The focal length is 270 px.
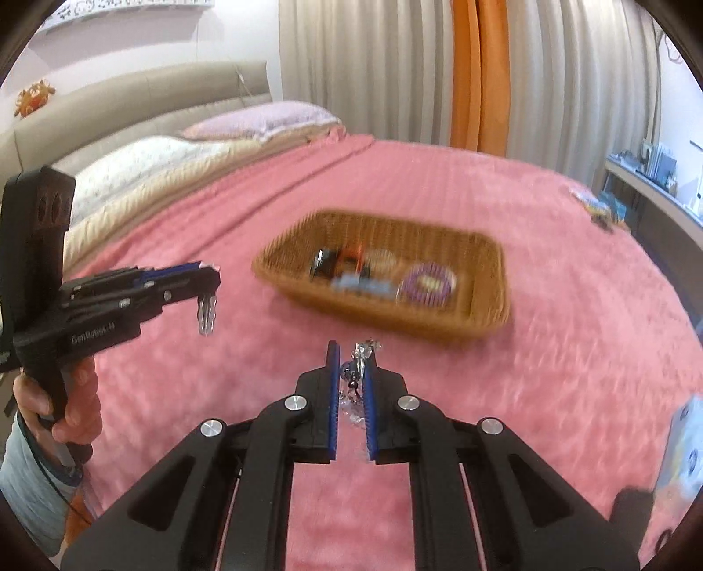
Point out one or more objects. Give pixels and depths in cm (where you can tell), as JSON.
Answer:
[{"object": "purple coil ring", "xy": [428, 283]}, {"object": "wicker basket", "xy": [487, 263], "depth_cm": 31.9}, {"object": "silver beaded chain", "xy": [360, 364]}]

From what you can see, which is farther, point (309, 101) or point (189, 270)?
point (309, 101)

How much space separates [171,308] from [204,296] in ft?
0.769

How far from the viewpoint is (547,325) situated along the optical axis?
27.9 cm

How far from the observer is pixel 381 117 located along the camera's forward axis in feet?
5.627

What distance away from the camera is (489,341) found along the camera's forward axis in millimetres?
270

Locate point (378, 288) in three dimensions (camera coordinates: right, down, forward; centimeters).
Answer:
(3.1, 0.3, 30.7)

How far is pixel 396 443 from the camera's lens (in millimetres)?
66

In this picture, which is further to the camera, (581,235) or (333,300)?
(581,235)

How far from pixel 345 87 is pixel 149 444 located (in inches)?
87.87

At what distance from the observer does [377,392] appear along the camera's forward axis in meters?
0.087

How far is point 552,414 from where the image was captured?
0.623ft

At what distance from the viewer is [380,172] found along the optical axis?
2.571 ft

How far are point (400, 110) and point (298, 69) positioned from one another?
93.0 cm

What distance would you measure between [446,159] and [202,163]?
894 mm

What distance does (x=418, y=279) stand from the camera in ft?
1.020

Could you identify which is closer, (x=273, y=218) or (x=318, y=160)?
(x=273, y=218)

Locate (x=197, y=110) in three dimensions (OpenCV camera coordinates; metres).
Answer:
(-0.789, -0.899, 1.002)
